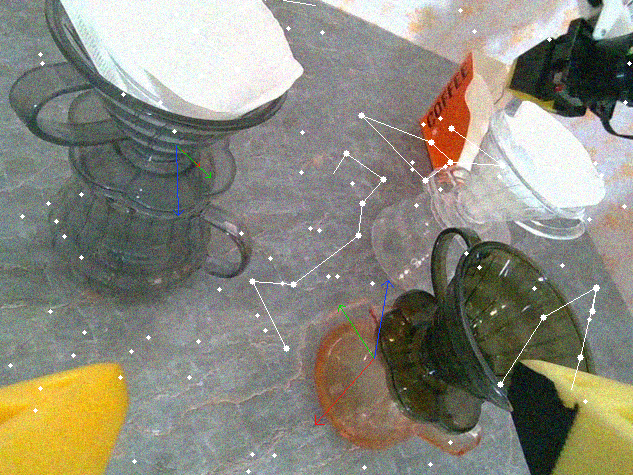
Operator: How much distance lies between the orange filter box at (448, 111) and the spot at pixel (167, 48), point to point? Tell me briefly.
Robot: Straight line: 45.0 cm.
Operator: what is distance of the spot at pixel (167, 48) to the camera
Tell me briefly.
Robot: Somewhere near 15.2 cm.
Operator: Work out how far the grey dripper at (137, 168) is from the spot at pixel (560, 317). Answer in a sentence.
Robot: I'd say 26.9 cm.
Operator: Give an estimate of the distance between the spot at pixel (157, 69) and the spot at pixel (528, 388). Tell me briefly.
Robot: About 15.4 cm, straight-line.
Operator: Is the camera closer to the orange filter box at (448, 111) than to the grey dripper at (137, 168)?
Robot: no
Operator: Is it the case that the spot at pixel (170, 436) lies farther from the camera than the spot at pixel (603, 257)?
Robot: no
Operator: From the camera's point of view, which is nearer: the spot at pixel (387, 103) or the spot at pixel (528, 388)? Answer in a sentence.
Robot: It looks like the spot at pixel (528, 388) is nearer.
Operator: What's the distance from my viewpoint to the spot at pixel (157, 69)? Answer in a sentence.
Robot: It's about 14.4 cm away.
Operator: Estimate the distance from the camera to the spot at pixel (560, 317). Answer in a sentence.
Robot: It's about 24.1 cm away.
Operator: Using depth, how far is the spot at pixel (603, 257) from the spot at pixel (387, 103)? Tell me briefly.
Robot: Best guess: 51.5 cm.
